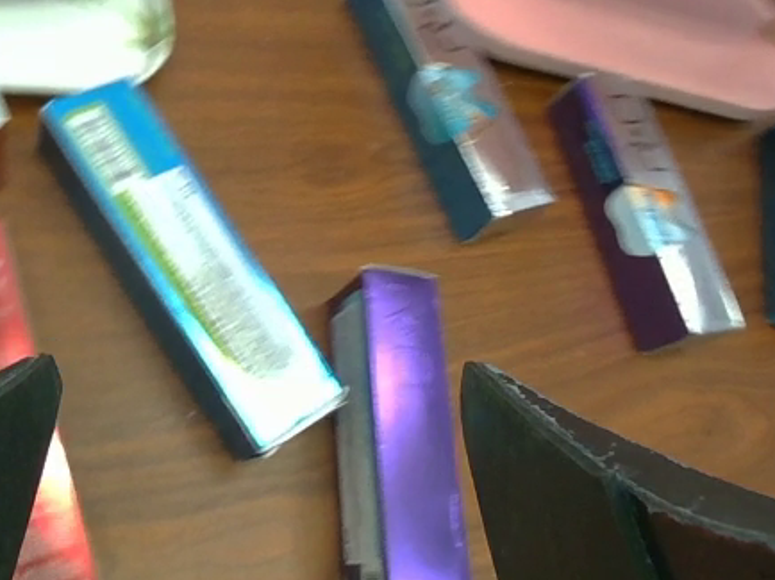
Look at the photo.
Q1. camera to the teal carton at <186, 265> distance pls
I need it in cm.
A1. ~31.4 centimeters

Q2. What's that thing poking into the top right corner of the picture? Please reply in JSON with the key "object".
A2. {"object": "a pink, smooth-edged item that looks like a tray or dish"}

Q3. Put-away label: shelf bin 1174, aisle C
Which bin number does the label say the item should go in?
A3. The label says it should go in bin 1174.

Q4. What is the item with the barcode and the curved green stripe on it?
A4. It is a long, narrow box, mostly blue and white.

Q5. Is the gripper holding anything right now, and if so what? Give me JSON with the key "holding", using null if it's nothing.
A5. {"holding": null}

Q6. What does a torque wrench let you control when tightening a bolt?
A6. How much torque is applied

